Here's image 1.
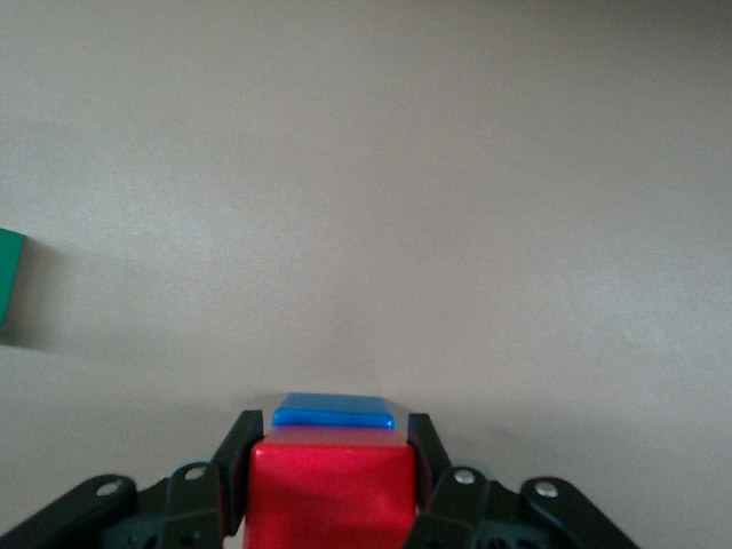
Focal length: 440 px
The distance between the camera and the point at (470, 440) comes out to 22.7 centimetres.
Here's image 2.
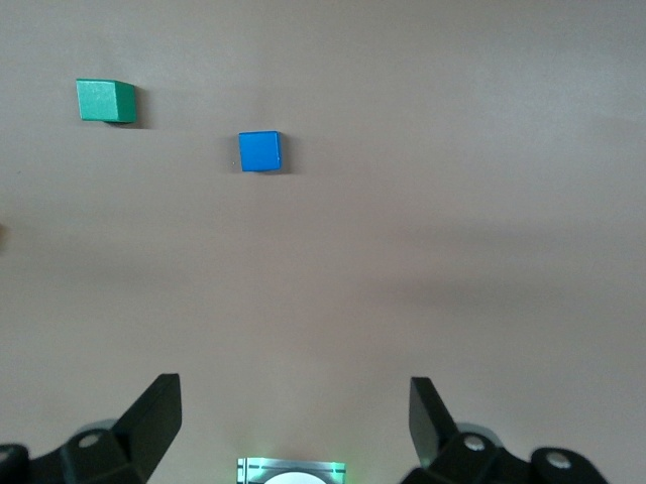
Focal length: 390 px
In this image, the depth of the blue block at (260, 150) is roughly 51.4 centimetres.
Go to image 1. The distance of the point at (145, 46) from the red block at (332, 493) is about 25.0 centimetres.
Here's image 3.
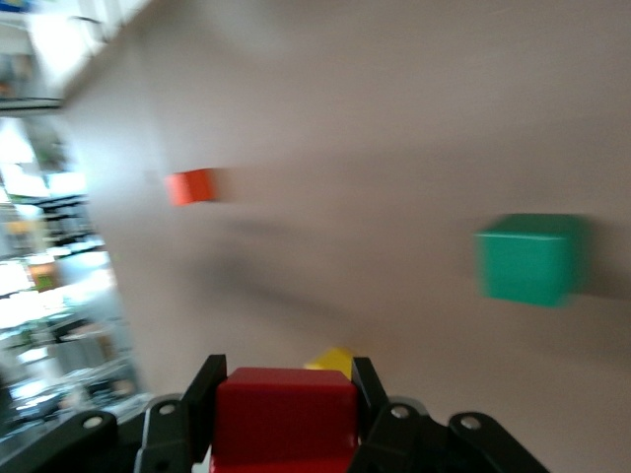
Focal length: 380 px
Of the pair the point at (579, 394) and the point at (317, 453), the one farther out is the point at (579, 394).
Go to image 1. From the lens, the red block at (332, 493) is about 13.0 centimetres away.
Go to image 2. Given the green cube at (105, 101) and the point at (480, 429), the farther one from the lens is the point at (480, 429).
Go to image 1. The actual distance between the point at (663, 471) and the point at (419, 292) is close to 15.9 centimetres.
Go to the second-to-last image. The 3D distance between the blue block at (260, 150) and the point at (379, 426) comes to 50.9 centimetres.
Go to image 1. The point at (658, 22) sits 25.7 centimetres from the camera.
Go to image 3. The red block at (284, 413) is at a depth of 13.4 centimetres.
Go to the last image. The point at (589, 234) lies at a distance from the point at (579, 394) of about 12.8 centimetres.
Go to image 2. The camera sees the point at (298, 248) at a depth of 59.5 centimetres.
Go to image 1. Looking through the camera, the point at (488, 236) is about 23.9 centimetres away.
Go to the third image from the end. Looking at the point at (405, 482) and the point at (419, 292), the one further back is the point at (419, 292).
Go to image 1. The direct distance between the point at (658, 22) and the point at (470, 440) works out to 26.3 centimetres.
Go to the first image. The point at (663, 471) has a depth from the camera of 22.9 centimetres.
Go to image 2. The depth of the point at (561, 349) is 64.8 centimetres.
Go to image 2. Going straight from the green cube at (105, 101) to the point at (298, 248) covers 31.9 centimetres.
